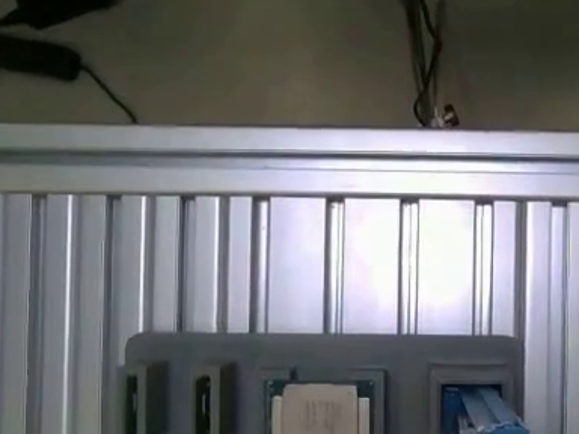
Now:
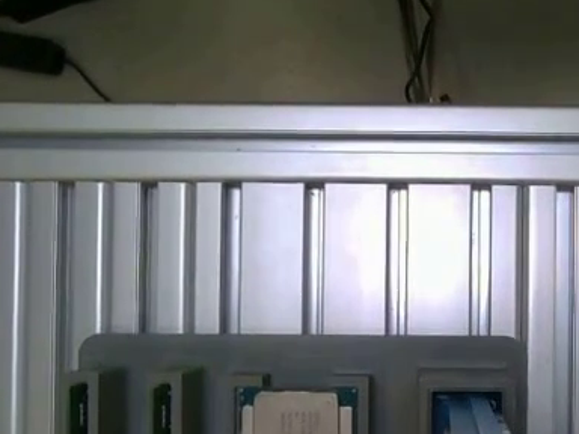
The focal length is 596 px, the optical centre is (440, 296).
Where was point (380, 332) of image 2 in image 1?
[393, 331]
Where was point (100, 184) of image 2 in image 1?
[143, 197]
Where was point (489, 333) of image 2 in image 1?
[490, 333]
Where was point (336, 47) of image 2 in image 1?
[343, 54]
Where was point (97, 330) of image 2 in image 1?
[140, 329]
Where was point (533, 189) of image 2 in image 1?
[530, 204]
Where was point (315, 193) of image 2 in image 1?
[336, 207]
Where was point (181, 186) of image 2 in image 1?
[216, 199]
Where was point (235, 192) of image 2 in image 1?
[264, 205]
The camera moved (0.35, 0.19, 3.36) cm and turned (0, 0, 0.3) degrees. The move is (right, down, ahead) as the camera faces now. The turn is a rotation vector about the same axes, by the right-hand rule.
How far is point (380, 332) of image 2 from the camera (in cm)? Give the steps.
In image 1: (393, 331)
Lens distortion: small
Corrected for the turn = (393, 331) rotated by (0, 0, -0.3) degrees = (393, 331)
Disparity in x = 393 − 380 = 13 px
Pixels from centre = 393 − 440 = -47 px
Depth = (focal length × move right − pixels from centre × move ahead) ÷ disparity = (596 × 0.35 − (-47) × 3.36) ÷ 13 = (208.6 − (-157.92)) ÷ 13 = 366.52 ÷ 13 = 28.2 cm
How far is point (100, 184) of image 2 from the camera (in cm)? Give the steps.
In image 1: (143, 197)
Lens distortion: small
Corrected for the turn = (143, 197) rotated by (0, 0, -0.3) degrees = (142, 199)
Disparity in x = 142 − 100 = 42 px
Pixels from centre = 142 − 440 = -298 px
Depth = (focal length × move right − pixels from centre × move ahead) ÷ disparity = (596 × 0.35 − (-298) × 3.36) ÷ 42 = (208.6 − (-1001.28)) ÷ 42 = 1209.88 ÷ 42 = 28.8 cm
